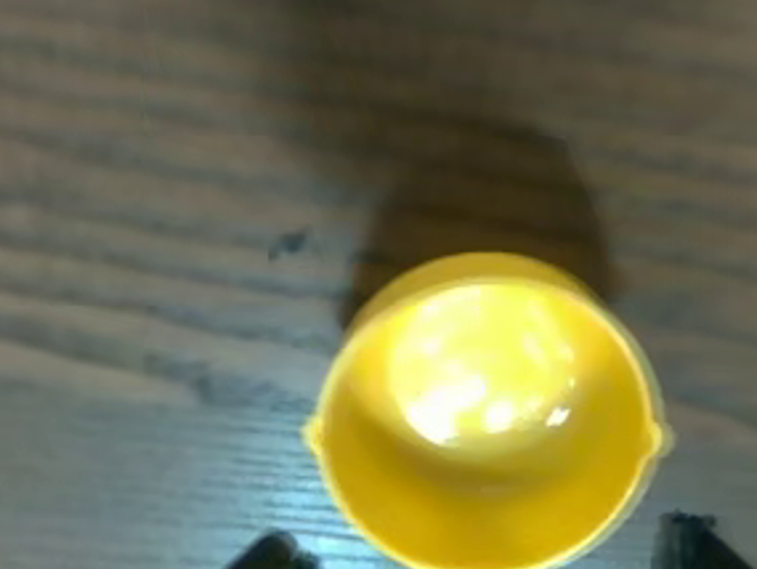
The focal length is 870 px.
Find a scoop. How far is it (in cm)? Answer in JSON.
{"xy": [490, 437], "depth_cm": 19.3}
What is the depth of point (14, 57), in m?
0.177
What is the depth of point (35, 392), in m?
0.188
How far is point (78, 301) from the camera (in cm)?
18.5
